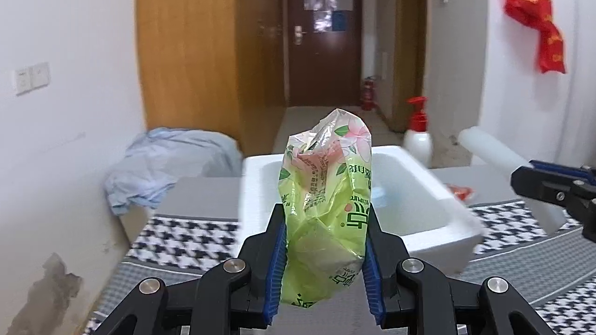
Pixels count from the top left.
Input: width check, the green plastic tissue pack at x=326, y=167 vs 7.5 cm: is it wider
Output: No
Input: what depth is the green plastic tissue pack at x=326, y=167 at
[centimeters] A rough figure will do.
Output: 12 cm
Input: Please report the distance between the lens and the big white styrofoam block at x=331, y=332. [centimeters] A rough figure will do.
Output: 19 cm
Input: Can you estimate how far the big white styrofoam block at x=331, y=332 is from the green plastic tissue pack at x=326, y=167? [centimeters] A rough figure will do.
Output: 16 cm
